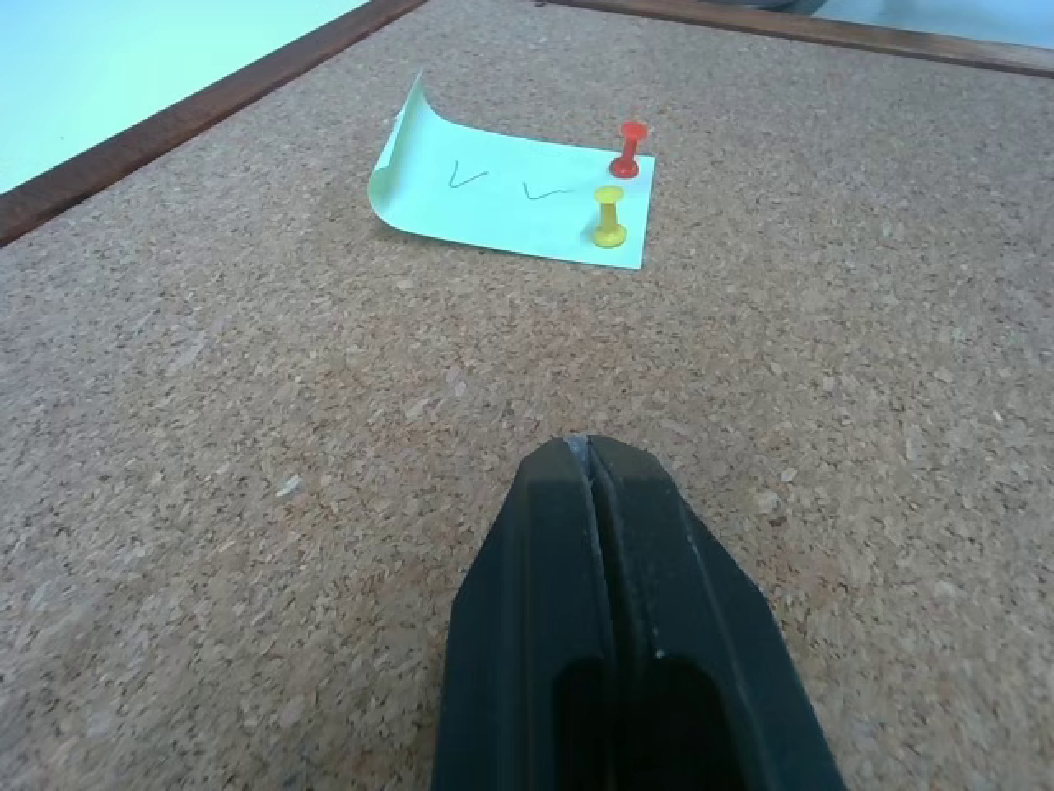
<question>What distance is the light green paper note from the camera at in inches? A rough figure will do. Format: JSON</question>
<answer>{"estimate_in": 7}</answer>
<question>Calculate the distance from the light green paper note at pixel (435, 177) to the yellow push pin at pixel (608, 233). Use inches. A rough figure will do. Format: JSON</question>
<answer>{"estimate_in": 2}</answer>
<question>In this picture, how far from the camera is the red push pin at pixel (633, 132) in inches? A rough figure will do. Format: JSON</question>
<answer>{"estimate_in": 6}</answer>
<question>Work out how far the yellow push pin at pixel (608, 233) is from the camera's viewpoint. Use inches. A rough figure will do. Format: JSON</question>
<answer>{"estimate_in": 6}</answer>
